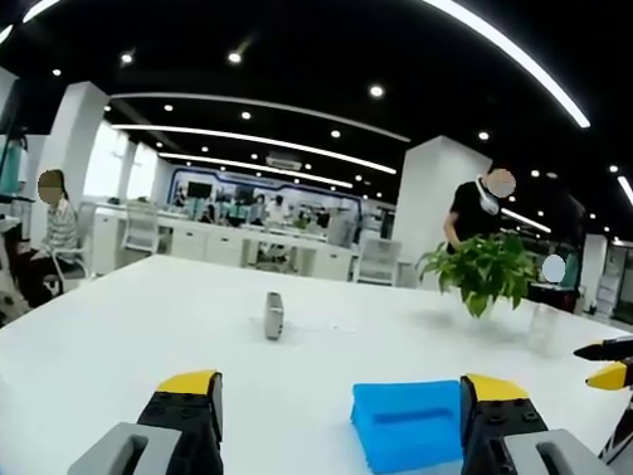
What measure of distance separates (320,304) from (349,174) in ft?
15.874

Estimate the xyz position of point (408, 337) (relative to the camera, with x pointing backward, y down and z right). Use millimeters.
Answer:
(-612, 253, 230)

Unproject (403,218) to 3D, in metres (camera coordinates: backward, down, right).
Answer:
(-3.814, -0.288, 1.290)

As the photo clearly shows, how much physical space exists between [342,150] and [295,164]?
1.033 m

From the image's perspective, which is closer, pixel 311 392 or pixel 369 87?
pixel 311 392

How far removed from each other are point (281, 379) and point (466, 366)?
390 mm

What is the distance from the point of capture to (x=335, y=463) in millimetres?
203

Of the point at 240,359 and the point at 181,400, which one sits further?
the point at 240,359

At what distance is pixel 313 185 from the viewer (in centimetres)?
550.6

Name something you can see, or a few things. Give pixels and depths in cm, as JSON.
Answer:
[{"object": "container", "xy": [413, 421], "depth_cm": 27.7}, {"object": "plant", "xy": [481, 272], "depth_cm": 61.0}]

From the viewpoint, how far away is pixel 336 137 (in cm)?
478.6

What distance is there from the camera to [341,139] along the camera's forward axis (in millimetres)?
4825

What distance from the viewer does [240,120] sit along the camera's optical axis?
173.36 inches

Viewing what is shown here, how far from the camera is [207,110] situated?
396.7 centimetres

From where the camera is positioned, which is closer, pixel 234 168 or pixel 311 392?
pixel 311 392

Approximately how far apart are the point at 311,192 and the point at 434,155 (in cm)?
279.6

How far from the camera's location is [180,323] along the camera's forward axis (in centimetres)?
47.3

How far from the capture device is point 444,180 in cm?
314.1
